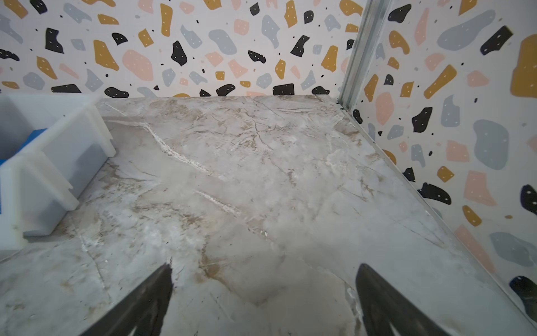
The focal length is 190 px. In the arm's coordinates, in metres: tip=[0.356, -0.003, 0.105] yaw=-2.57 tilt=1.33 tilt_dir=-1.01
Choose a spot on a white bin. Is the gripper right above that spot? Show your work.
White bin: pixel (58, 163)
Where the gripper would land: (258, 322)
Offset right in the picture ≈ -0.209 m
Offset up in the picture ≈ 0.113 m
Picture right, in the arm's axes = (cos(yaw), sin(yaw)) = (cos(-2.57), sin(-2.57)) = (-0.841, -0.541)
Picture up, in the arm's axes = (-sin(yaw), cos(yaw)) = (0.541, -0.841)
Move = offset right · picture right + offset up · picture up = -0.209 · (-0.841, -0.541) + 0.113 · (0.541, -0.841) = (0.237, 0.018) m
New position = tip + move = (0.356, -0.003) + (0.237, 0.018) = (0.593, 0.015) m
Distance to move = √(0.237² + 0.018²) = 0.238 m
Lined up (within 0.02 m)? 0.238 ≥ 0.02, so no
